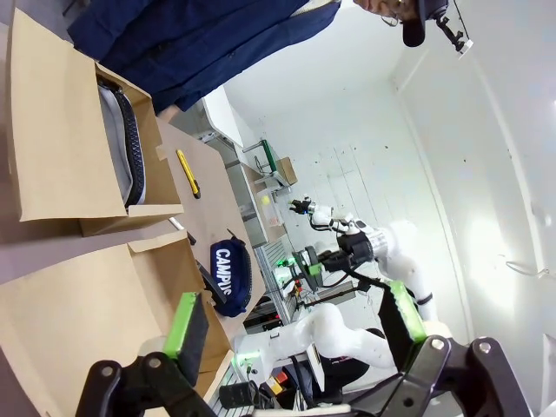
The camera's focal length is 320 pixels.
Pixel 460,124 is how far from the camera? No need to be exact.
About 2.3 metres.

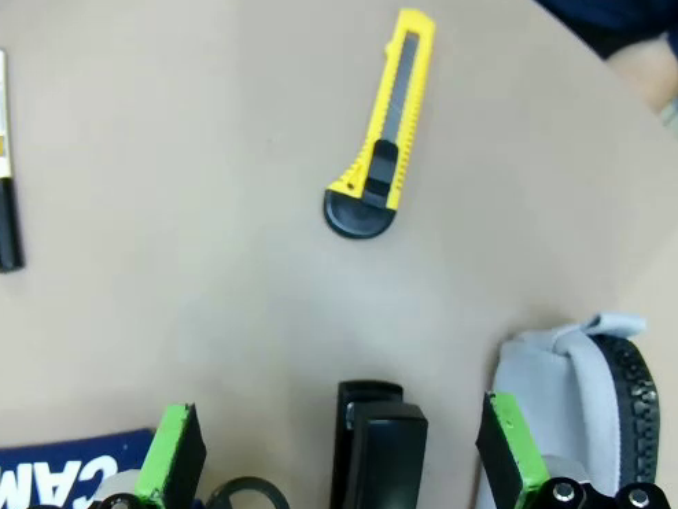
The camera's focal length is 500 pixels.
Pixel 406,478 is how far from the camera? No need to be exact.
About 0.2 metres.

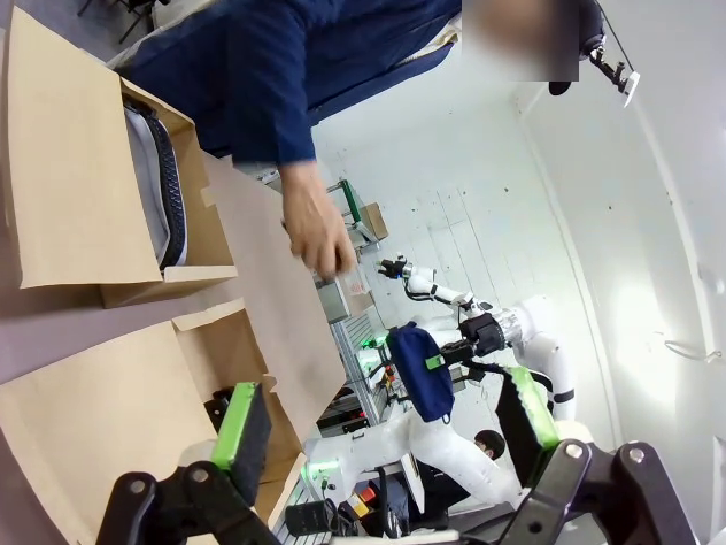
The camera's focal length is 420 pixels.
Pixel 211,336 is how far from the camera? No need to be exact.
About 0.5 metres.

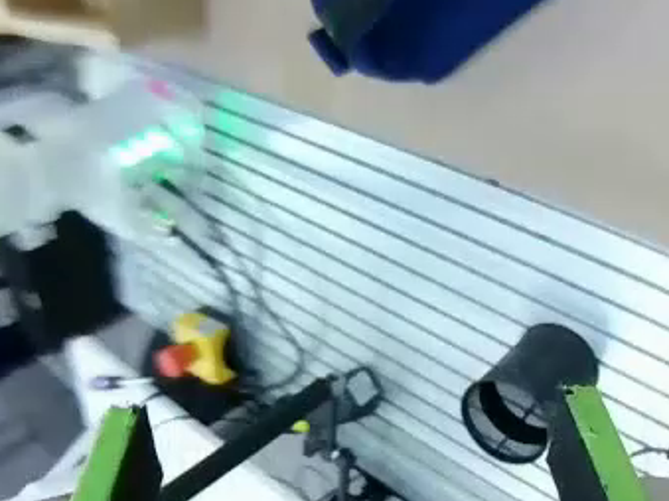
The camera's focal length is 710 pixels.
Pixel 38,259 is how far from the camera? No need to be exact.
About 2.2 metres.

